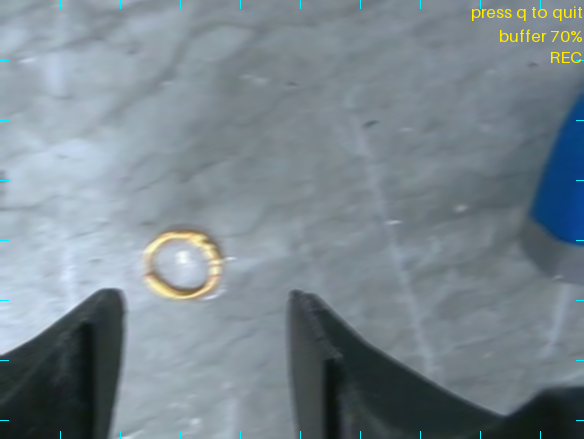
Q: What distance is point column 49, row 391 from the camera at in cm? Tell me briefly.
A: About 9.0 cm from the camera.
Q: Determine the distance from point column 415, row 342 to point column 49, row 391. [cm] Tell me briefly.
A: ~12.4 cm
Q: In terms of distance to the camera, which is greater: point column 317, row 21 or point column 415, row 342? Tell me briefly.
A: It would be point column 415, row 342.
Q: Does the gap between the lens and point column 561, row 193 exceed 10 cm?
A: yes
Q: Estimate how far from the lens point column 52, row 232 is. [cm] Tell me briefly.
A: Looks like 17.4 cm.
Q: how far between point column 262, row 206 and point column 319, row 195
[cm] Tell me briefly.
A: Somewhere around 1.6 cm.
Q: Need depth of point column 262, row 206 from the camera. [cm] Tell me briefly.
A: About 17.4 cm from the camera.
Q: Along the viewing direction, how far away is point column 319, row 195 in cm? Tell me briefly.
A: The depth is 17.3 cm.
